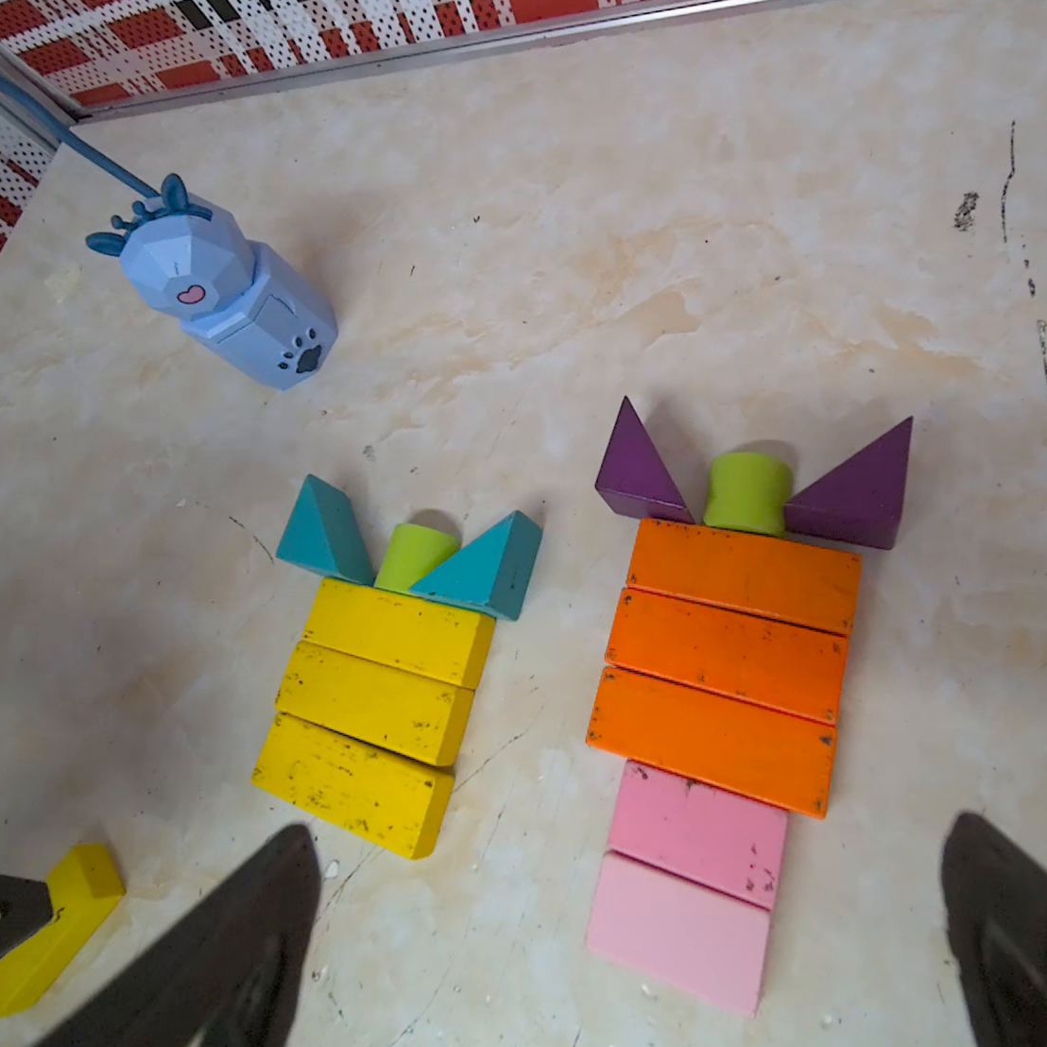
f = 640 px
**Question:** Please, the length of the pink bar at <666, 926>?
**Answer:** 5.9 centimeters

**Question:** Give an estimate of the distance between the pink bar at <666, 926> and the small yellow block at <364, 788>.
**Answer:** 13.3 centimeters

